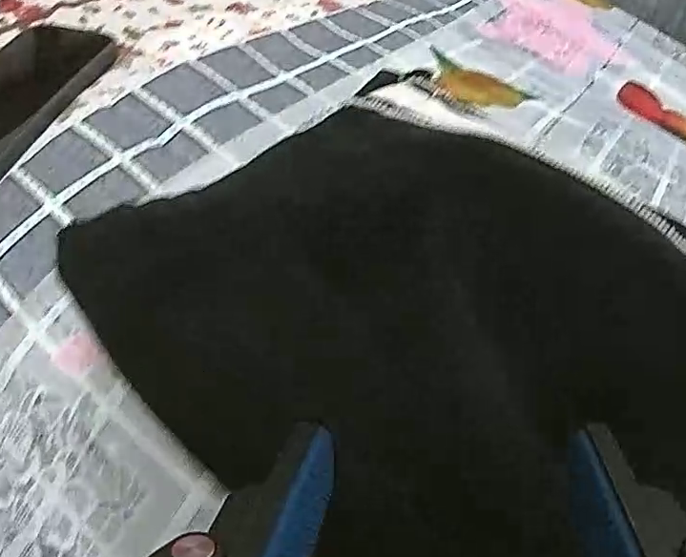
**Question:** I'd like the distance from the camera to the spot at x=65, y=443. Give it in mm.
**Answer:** About 179 millimeters from the camera.

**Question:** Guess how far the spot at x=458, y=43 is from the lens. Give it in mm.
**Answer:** The camera is 396 millimeters from the spot at x=458, y=43.

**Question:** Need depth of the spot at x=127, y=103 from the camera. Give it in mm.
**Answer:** Somewhere near 275 millimeters.

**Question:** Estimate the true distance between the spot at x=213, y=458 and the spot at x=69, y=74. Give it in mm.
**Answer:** approx 230 millimeters

